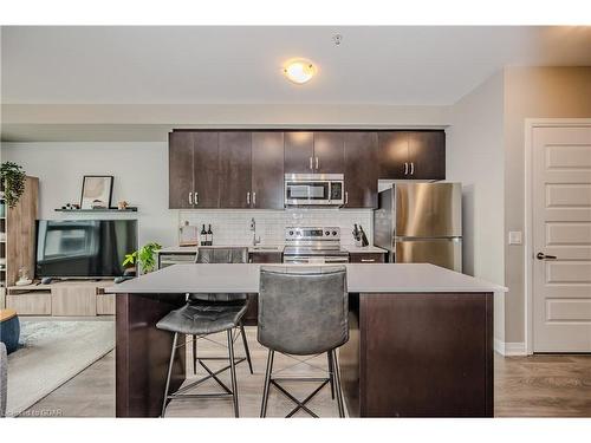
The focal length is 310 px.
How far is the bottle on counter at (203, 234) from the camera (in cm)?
421.9
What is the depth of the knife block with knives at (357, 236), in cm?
420.3
